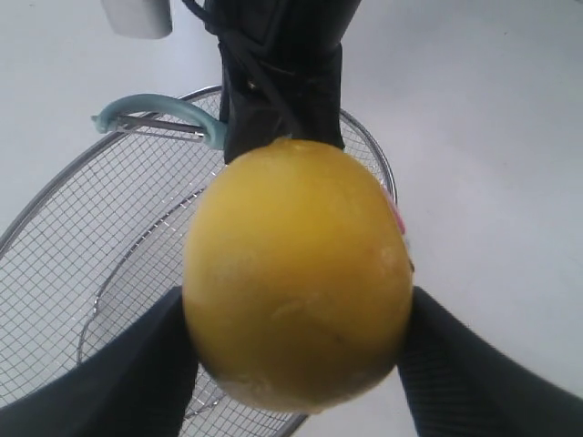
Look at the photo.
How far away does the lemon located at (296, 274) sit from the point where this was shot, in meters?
0.089m
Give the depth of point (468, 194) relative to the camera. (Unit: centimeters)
39.3cm
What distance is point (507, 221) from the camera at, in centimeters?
38.2cm
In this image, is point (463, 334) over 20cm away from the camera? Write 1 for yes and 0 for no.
0
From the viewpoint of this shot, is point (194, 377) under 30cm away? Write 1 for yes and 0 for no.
1
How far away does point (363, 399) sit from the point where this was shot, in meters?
0.297m
